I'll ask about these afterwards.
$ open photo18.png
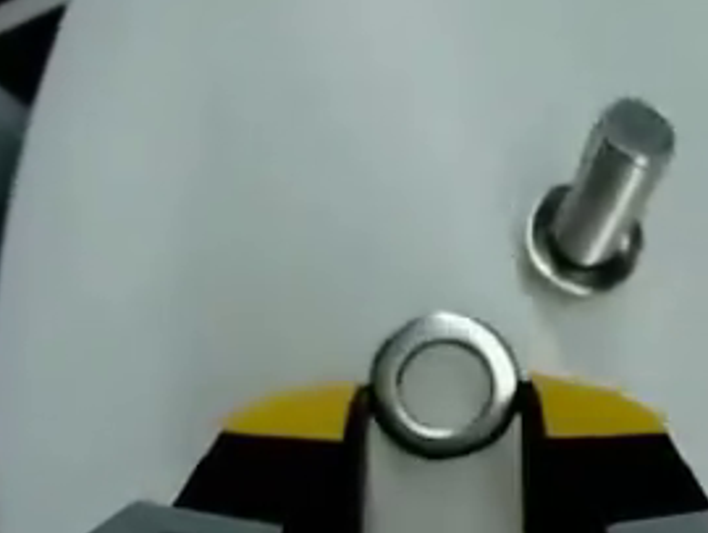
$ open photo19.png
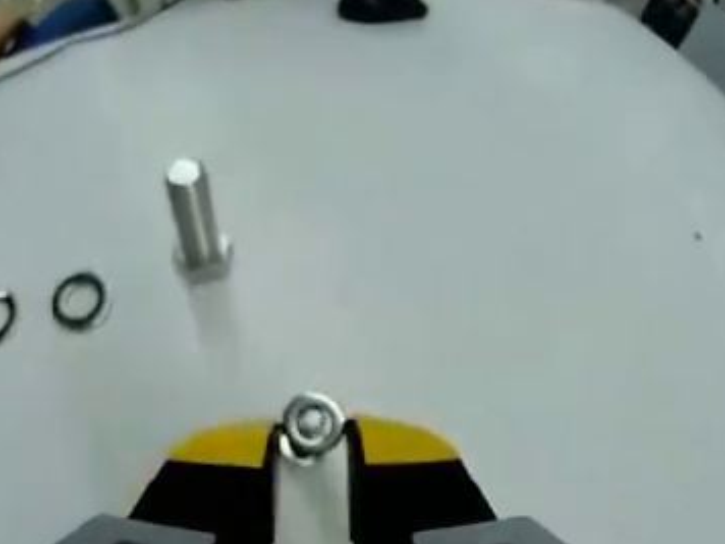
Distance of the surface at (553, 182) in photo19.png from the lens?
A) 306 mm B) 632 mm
A

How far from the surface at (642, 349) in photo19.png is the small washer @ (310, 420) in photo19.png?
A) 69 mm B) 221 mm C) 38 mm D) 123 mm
B

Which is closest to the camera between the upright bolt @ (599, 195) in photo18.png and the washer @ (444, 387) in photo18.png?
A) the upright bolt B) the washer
A

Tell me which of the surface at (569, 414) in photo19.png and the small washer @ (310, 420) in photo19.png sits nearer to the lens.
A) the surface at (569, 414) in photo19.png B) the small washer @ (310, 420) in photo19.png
B

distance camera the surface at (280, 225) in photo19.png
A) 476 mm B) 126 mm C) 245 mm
C

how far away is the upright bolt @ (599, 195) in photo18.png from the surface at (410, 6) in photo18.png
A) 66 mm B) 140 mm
B

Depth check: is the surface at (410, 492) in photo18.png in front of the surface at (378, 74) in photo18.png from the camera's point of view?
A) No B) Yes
B

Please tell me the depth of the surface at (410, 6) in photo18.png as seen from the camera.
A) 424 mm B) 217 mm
B

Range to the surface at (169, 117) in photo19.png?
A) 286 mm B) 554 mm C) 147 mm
A

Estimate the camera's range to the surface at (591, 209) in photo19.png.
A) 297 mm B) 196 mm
A

